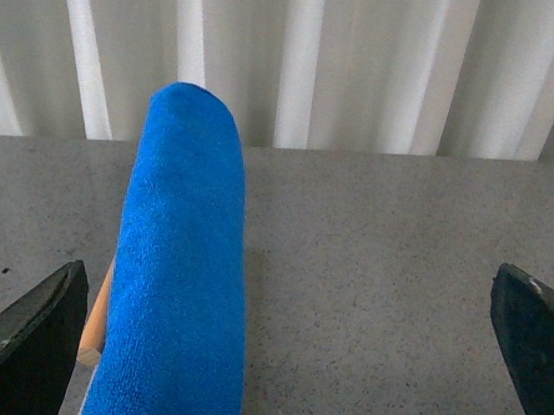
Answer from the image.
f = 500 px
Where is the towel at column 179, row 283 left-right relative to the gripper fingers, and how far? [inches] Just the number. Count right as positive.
-1.7
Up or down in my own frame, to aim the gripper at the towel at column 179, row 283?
down
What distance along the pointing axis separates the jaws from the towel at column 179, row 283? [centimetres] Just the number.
13.7
